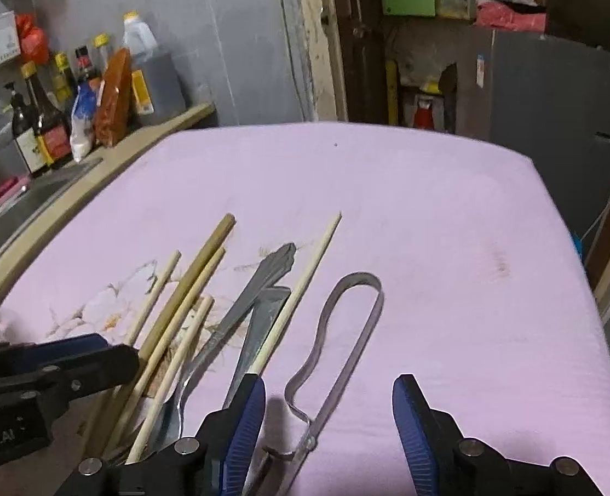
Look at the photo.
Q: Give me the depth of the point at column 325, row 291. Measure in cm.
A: It's about 17.7 cm away.
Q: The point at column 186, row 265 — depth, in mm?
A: I'd estimate 213 mm.
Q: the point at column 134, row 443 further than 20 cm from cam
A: no
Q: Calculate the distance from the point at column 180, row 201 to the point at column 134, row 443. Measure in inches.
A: Looks like 8.4 in.
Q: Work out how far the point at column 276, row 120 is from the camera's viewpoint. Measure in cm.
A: Approximately 63.7 cm.
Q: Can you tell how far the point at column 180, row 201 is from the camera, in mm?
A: It's roughly 287 mm from the lens.
